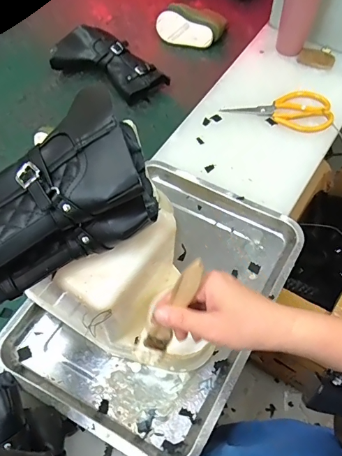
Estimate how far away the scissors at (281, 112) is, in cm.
69.9
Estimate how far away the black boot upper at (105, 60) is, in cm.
78.5
